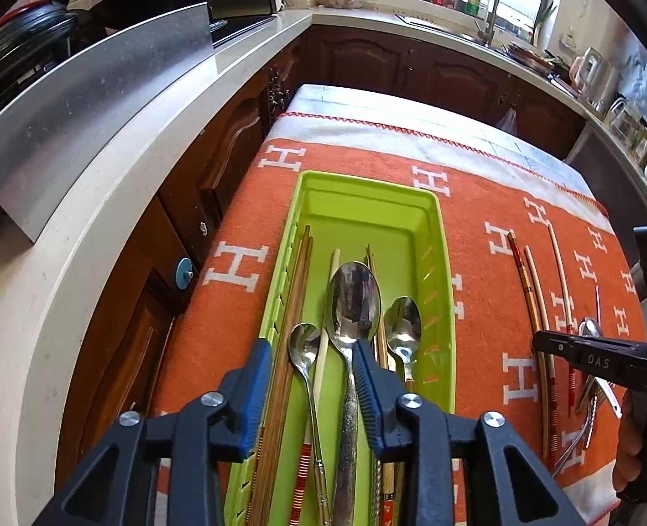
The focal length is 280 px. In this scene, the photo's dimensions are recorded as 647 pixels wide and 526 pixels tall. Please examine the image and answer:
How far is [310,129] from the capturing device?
13.55 inches

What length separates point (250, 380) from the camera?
0.288 ft

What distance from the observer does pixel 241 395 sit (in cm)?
8.0

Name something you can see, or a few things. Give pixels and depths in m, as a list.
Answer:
- green tray [439,260]: 0.197 m
- spoons [351,305]: 0.186 m

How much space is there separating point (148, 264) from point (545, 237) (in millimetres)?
460

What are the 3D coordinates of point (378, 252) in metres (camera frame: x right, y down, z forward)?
(0.048, -0.009, 0.241)

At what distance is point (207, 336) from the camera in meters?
0.190

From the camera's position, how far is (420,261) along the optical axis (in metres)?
0.230

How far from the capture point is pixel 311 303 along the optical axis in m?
0.210

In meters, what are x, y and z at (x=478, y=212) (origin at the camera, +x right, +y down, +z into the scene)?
(0.181, -0.060, 0.288)

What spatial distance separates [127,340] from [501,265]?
0.372m

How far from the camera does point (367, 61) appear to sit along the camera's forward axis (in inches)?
29.19

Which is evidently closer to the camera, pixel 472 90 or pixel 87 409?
pixel 87 409

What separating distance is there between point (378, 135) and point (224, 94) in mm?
204

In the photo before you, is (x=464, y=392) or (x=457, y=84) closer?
(x=464, y=392)

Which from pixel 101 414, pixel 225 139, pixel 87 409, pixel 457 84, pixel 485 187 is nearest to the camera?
pixel 87 409

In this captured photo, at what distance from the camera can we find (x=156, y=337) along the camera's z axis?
25.6cm

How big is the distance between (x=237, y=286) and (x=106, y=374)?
140 millimetres
